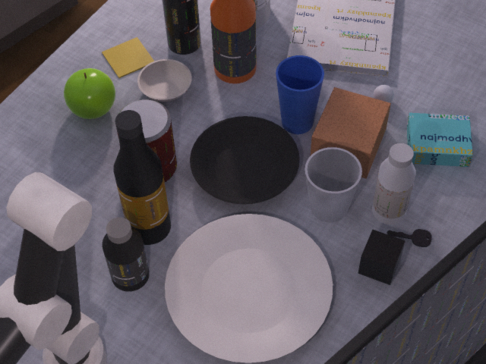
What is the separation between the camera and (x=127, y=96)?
4.401ft

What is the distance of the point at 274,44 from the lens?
1398 mm

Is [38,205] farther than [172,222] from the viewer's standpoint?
No

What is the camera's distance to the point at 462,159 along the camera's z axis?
4.067ft

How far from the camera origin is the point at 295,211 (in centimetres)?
121.5

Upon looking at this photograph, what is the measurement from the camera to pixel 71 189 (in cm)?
124.4

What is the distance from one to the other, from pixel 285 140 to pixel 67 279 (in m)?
0.451

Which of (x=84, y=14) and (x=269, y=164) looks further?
(x=84, y=14)

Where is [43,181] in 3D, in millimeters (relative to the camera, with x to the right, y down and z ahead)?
(-194, 0, 857)

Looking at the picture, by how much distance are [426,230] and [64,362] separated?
1.658ft

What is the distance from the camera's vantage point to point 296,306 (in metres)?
1.125

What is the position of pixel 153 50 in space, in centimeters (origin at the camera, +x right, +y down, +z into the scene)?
(-14.2, -20.9, 139.6)

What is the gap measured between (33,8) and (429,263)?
54.28 inches

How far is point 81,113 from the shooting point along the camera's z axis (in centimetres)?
128.1

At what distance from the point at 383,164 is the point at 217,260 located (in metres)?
0.251

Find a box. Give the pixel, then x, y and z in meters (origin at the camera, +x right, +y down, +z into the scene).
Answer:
(440,139), at (0.280, -0.061, 1.248)

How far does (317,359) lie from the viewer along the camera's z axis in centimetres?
108.9

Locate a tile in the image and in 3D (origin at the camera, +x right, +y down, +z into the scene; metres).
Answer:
[127, 57], at (-0.181, -0.197, 1.384)

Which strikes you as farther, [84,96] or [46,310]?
[84,96]
